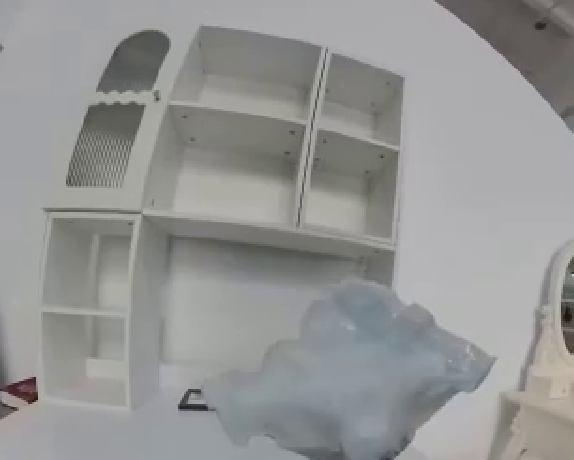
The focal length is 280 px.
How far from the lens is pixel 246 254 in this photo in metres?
1.004

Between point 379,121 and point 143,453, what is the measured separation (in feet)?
4.055

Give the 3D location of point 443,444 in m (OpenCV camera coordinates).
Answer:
(0.646, 0.879, 0.832)

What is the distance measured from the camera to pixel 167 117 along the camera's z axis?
82.3cm

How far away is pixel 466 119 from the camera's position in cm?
121.0

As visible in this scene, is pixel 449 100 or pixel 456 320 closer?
pixel 456 320

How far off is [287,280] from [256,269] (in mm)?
116

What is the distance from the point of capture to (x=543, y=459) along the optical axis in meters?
0.555

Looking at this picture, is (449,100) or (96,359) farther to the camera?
(449,100)

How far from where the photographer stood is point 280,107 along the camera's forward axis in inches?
43.83

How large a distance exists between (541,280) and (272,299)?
1.295 meters

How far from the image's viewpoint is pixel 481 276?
3.361ft

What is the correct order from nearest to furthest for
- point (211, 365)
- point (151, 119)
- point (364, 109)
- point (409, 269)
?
point (151, 119) → point (211, 365) → point (409, 269) → point (364, 109)

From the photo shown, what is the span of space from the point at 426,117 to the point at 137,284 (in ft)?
4.105

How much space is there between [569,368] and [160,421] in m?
1.773

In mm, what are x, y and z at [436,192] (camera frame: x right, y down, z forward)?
(595, -184, 1099)

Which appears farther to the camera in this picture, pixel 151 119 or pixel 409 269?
pixel 409 269

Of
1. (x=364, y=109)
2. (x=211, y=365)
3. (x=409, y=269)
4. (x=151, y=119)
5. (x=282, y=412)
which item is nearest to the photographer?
(x=282, y=412)

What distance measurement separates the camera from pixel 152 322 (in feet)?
2.648

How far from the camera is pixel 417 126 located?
3.833 ft

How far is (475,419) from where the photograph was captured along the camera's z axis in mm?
863

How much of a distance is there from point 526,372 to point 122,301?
1.777 meters

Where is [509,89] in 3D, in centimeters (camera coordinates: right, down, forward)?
(114.3, -88.9, 131.1)
